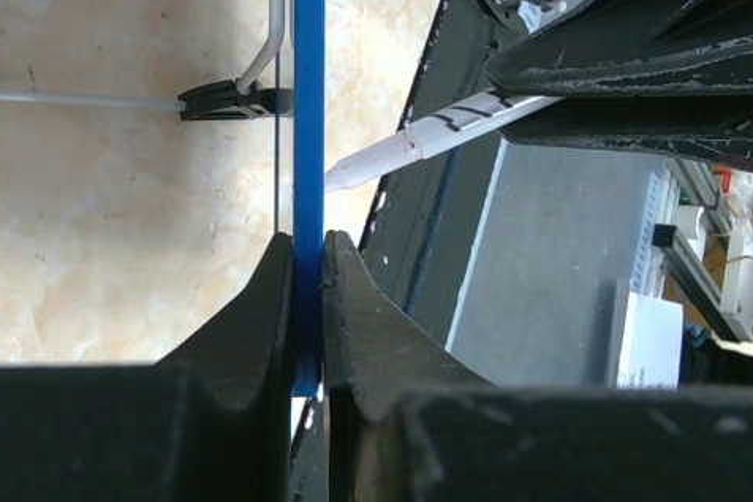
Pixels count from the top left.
how far in front of the tool tip is the marker near (x=494, y=108), along the approach
Answer:
40 mm
On which side, left or right, of the fingers is the marker near (x=494, y=108)?
Answer:
right
